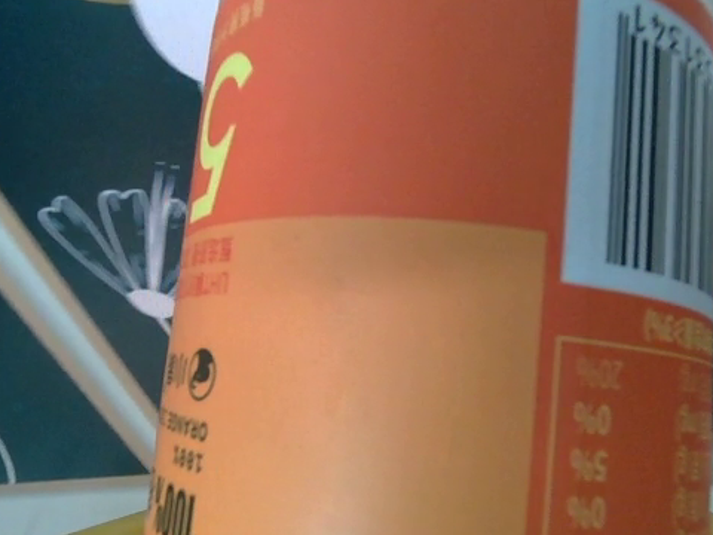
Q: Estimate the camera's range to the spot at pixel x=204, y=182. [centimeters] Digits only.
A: 7.1
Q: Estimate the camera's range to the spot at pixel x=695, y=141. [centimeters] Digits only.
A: 6.5
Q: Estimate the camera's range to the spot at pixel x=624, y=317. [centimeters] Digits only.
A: 5.7
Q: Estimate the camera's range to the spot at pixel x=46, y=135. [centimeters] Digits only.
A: 28.5
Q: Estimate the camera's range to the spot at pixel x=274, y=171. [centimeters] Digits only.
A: 6.2
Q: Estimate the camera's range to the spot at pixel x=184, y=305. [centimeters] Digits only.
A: 7.0
